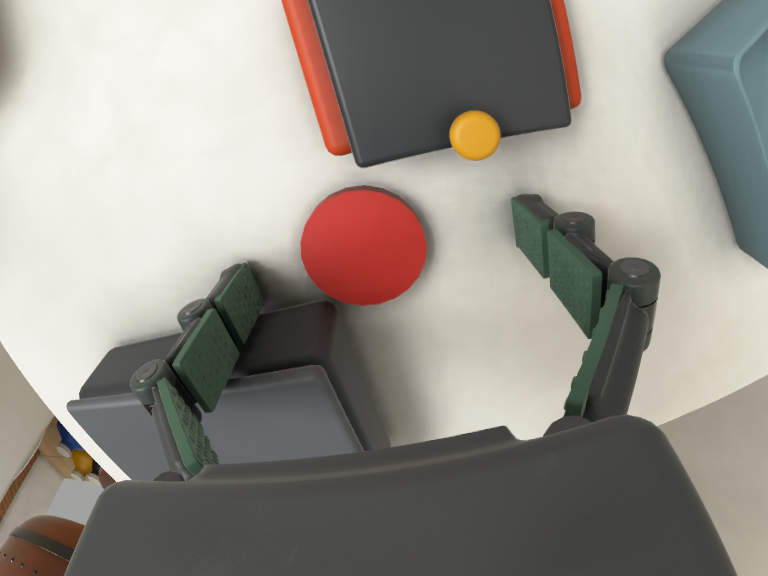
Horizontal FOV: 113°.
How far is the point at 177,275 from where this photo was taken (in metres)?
0.184

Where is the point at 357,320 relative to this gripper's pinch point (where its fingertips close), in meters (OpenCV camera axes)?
(-0.012, 0.029, 0.029)

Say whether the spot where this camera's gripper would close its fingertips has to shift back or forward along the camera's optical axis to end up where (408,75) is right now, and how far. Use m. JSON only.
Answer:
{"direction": "back", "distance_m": 0.057}

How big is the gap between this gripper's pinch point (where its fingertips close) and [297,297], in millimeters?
50

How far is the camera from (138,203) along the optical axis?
16.4cm

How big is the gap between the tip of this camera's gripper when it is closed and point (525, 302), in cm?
8.2

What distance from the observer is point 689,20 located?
11.6 centimetres

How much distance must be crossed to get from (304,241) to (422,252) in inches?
2.05

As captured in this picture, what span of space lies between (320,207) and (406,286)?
5.3 cm

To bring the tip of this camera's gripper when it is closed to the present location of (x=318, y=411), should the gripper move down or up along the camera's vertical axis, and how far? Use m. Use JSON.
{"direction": "down", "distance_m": 0.062}

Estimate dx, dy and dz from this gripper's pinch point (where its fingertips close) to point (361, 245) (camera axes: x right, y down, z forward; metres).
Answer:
(-0.008, -0.006, -0.001)

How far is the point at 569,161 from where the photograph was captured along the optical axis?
15.7 cm

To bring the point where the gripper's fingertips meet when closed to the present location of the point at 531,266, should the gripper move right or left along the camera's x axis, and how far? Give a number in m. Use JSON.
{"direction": "right", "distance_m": 0.075}

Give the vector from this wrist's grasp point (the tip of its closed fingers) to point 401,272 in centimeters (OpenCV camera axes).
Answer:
(1.0, 0.6, 0.6)

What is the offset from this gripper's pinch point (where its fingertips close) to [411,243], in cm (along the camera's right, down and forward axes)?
(1.4, -0.6, -0.1)

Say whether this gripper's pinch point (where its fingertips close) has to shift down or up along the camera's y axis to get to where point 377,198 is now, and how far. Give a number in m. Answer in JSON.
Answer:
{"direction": "up", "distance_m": 0.024}

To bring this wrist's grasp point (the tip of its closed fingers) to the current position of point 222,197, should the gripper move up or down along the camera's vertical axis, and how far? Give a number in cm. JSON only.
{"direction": "up", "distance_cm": 2.8}

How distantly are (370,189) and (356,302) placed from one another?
54 mm

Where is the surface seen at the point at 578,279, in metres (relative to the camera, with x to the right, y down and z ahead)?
(0.058, -0.003, 0.107)

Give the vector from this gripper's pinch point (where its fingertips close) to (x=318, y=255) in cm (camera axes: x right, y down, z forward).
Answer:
(-2.7, -0.2, 0.1)
